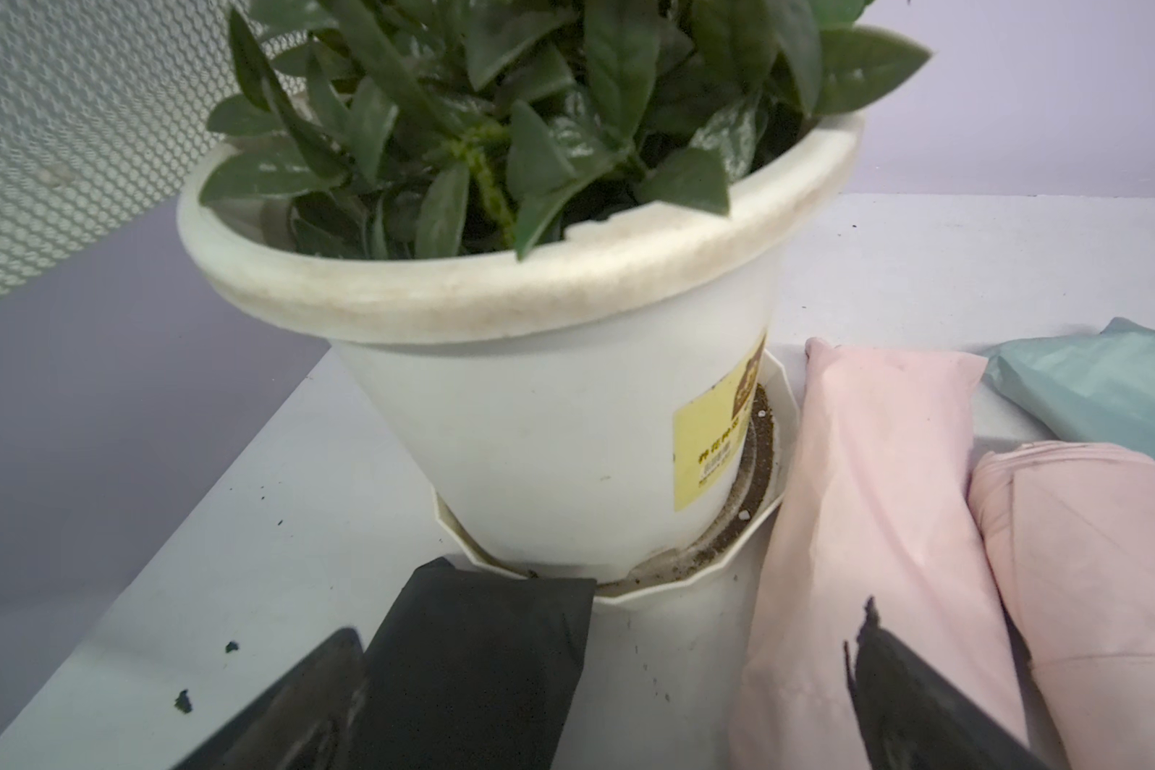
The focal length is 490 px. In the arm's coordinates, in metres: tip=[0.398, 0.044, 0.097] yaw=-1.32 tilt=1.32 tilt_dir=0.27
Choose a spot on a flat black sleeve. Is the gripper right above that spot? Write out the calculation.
Flat black sleeve: at (474, 691)
Where the gripper would land: (640, 767)
Offset right in the picture: about -0.044 m
Offset up in the picture: about 0.010 m
Picture right, in the arm's axes = (cos(yaw), sin(yaw)) = (cos(-1.32), sin(-1.32)) = (0.248, -0.969)
Picture up, in the arm's axes = (-sin(yaw), cos(yaw)) = (0.969, 0.248)
Move = offset right * picture right + offset up * picture up = -0.044 * (0.248, -0.969) + 0.010 * (0.969, 0.248) = (-0.001, 0.045) m
Goal = tip + move = (0.398, 0.044) + (-0.001, 0.045) = (0.397, 0.089) m
Distance to move = sqrt((-0.001)^2 + 0.045^2) = 0.045 m
Lined up (within 0.02 m)? 0.045 >= 0.02, so no
